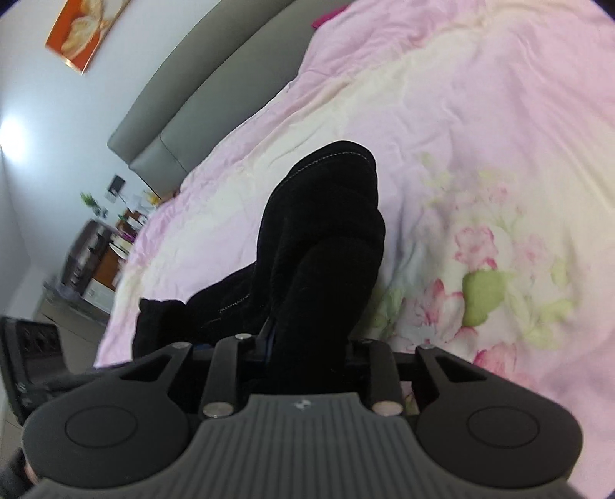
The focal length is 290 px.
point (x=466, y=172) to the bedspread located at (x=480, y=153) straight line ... 3 centimeters
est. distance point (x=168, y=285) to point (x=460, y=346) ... 64 centimeters
